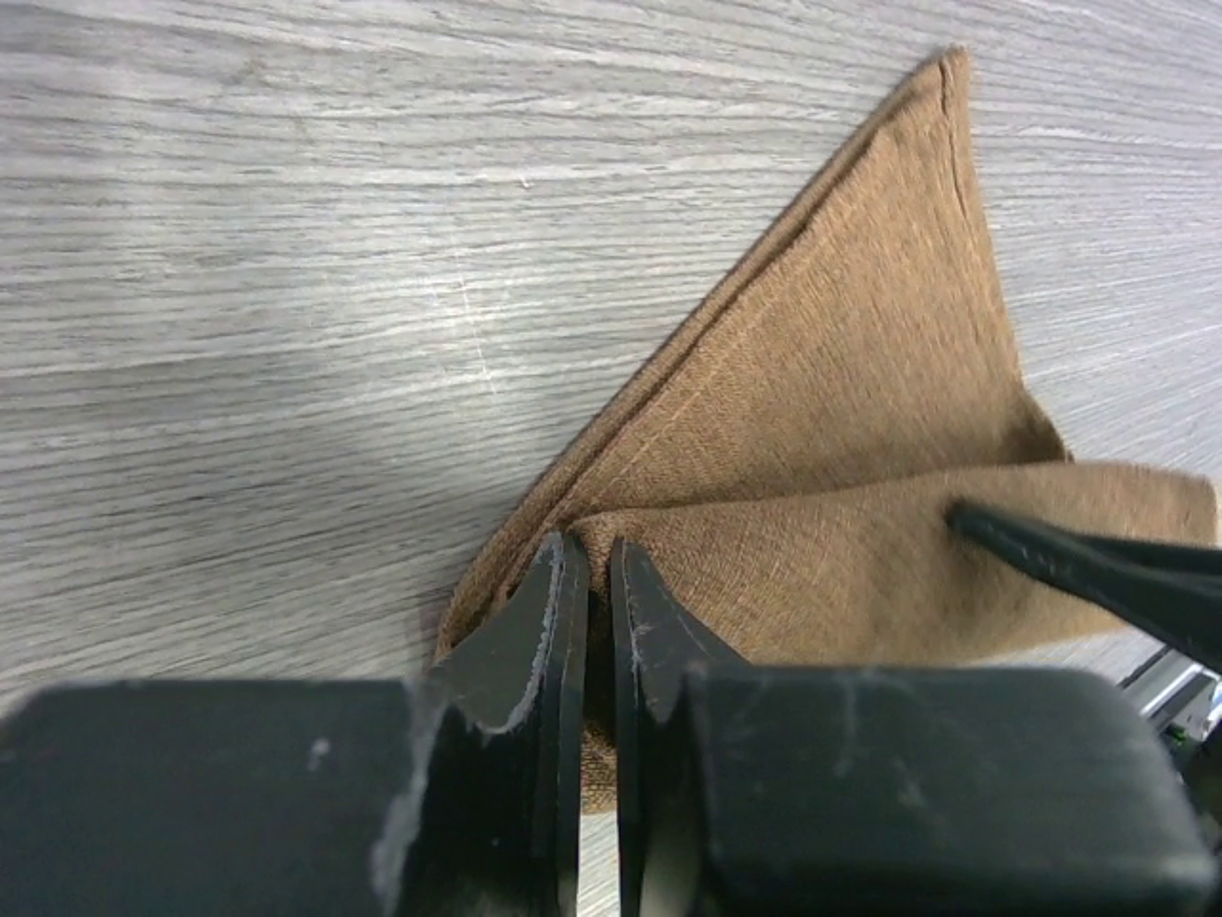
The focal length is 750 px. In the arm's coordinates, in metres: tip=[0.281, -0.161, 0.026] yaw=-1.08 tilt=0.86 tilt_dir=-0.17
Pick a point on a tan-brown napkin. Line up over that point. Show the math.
Tan-brown napkin: pixel (791, 447)
Where the gripper would land: (565, 539)
Error right in the image ≈ 0.071 m
Error up in the image ≈ 0.011 m
Image right, in the arm's axes = (cos(yaw), sin(yaw)) = (cos(-1.08), sin(-1.08)) = (0.471, -0.882)
Image up, in the arm's axes = (-sin(yaw), cos(yaw)) = (0.882, 0.471)
Move = error right · image right + error up · image up = 0.071 · (0.471, -0.882) + 0.011 · (0.882, 0.471) = (0.043, -0.057) m
Target = tip + move = (0.281, -0.161) + (0.043, -0.057) = (0.324, -0.218) m
Length of the move = √(0.043² + (-0.057)²) = 0.071 m
Lined up to begin with (within 0.02 m)? 0.071 ≥ 0.02, so no
